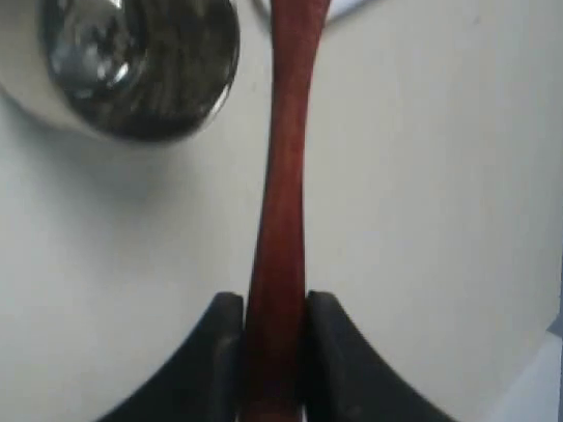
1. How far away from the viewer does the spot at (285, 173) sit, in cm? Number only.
10.5
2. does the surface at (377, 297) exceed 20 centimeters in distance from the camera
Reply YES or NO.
YES.
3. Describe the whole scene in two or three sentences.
A dark two-fingered gripper reaches in from the bottom of the view, with a long reddish-brown object between its fingers. Below is a pale, plain surface with a round, shiny metallic container at the upper left. Part of a white object shows at the top edge, and the picture is somewhat blurry.
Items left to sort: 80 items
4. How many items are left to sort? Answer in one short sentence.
There are 80 items left to sort.
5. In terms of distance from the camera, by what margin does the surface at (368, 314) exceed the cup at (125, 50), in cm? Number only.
22.5
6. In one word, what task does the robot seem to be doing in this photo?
Moving
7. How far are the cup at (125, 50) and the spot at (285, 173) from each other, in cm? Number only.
11.2
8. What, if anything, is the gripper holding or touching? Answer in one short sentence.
It is holding a long, thin, reddish-brown object that looks like a utensil handle.
